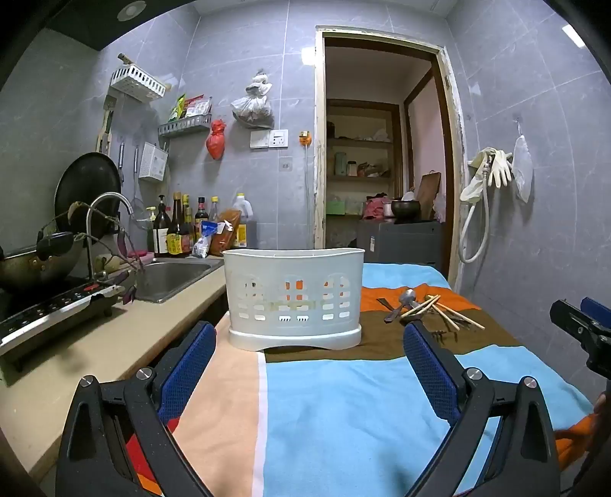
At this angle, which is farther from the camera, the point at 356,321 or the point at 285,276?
the point at 356,321

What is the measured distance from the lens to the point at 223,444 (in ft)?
0.45

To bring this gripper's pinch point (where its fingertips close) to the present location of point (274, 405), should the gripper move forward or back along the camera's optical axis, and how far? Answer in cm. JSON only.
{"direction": "forward", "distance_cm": 5.8}

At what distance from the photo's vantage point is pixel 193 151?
970mm

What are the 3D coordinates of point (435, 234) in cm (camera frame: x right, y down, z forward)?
(84.4, -15.4, 136.8)

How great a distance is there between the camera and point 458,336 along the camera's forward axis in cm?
28.8

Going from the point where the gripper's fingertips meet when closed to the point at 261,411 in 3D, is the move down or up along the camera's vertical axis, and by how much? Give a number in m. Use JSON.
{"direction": "down", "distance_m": 0.105}

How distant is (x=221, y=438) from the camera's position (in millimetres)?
142

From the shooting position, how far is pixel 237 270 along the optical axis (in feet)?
0.93

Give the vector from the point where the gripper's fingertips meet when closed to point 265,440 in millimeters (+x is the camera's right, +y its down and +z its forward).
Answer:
(-33, 113, 16)

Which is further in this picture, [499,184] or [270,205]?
[270,205]

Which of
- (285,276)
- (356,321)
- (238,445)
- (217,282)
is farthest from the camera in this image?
(217,282)

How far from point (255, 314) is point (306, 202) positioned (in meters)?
0.79

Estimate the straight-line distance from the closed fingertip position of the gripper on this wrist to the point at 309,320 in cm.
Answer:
16.5

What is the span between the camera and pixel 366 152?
220.0cm

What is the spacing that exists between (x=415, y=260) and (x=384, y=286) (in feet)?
3.18

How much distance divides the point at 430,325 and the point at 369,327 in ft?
0.36

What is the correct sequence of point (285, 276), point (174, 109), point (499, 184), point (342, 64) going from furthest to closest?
1. point (342, 64)
2. point (174, 109)
3. point (499, 184)
4. point (285, 276)

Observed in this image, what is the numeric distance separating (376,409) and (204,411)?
0.16 meters

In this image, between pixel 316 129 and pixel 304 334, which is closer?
pixel 304 334

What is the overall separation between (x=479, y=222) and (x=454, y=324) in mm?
929

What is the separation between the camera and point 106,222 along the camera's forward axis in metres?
0.59

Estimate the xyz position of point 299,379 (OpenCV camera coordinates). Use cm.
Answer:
(-0.8, 13.2, 23.0)

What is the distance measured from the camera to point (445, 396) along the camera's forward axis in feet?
0.20

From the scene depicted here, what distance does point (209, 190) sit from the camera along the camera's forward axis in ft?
3.29

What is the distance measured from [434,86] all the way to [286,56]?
3.765 feet

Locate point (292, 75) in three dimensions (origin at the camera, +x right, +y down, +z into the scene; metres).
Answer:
(-0.067, -0.877, 0.878)
